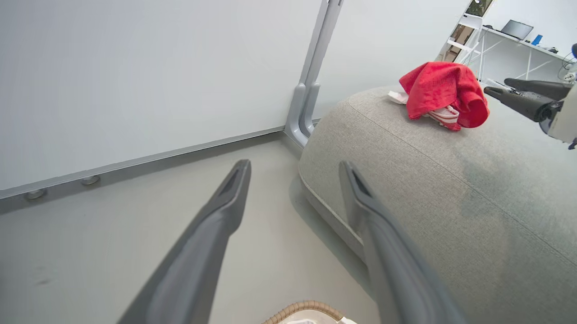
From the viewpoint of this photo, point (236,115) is 624 millimetres away.
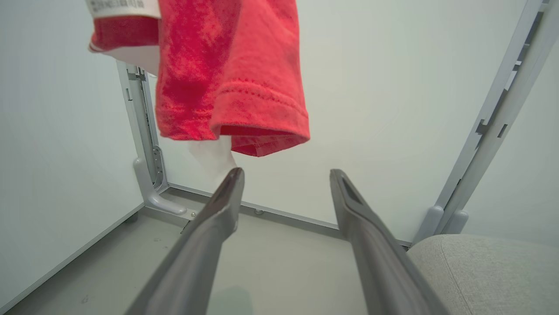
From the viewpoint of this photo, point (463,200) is 595 millimetres away.
